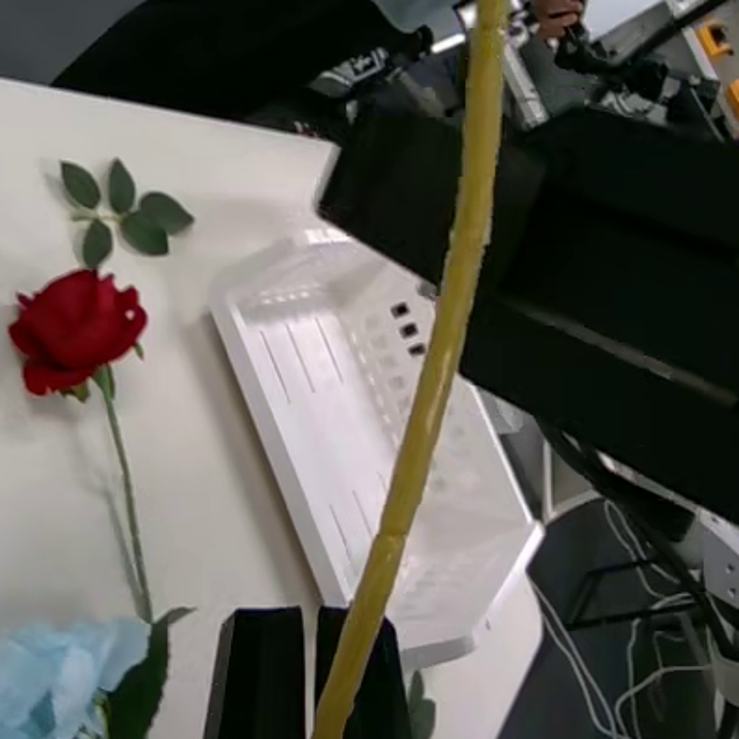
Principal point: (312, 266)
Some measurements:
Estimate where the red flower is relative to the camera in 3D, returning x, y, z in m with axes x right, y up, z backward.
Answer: (-0.159, -0.043, -0.467)
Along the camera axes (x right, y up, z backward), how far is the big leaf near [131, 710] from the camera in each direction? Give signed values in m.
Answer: (-0.094, -0.230, -0.374)
